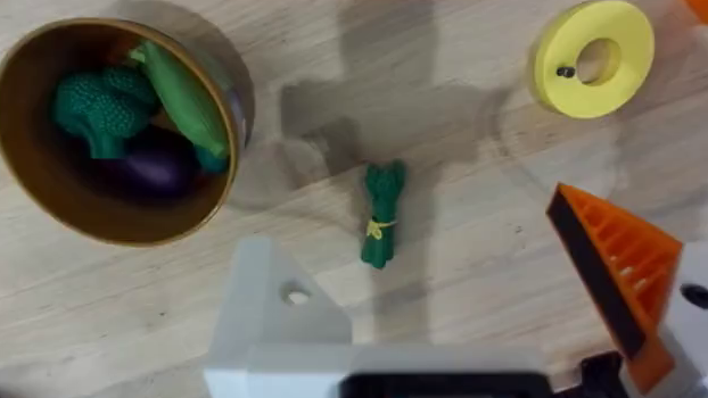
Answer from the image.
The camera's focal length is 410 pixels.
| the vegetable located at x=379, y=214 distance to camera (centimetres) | 36.3 |
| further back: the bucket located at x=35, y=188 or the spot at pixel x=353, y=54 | spot at pixel x=353, y=54 |
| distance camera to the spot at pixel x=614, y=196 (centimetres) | 38.7 |
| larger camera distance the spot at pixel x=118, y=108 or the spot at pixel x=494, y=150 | spot at pixel x=494, y=150 |
